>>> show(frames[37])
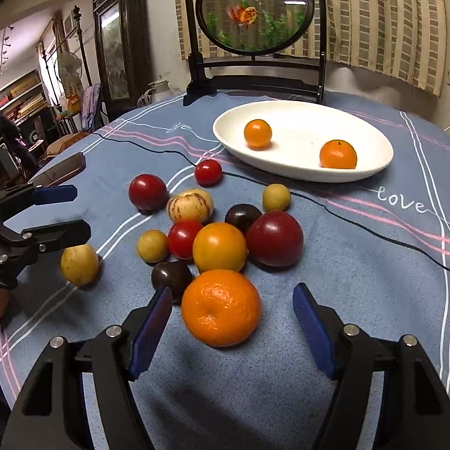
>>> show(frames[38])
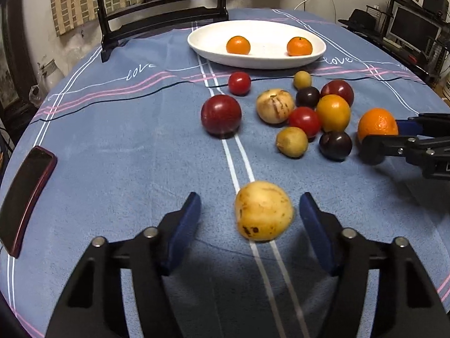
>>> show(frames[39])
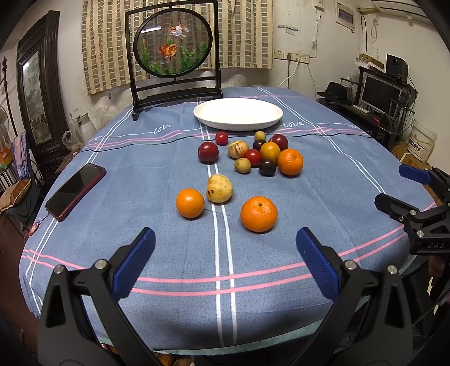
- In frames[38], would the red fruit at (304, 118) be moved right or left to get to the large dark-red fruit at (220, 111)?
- left
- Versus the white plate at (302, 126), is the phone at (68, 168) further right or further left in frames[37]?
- left
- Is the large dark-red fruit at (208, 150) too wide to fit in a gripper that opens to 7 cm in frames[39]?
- no
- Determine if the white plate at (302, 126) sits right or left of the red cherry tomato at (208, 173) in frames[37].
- right
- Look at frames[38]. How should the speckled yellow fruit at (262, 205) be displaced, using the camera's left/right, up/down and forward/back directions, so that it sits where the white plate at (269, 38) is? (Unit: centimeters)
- right: 3.6 cm, up: 26.6 cm, forward: 26.3 cm
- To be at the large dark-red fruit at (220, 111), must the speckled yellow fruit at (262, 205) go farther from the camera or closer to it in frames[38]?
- farther
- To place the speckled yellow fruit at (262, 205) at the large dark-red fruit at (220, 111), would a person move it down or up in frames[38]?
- up
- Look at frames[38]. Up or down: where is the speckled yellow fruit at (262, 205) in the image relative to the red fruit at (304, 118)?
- down
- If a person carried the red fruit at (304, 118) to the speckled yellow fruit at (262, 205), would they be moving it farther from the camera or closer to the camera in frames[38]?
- closer
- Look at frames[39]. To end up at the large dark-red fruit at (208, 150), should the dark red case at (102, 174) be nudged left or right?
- right
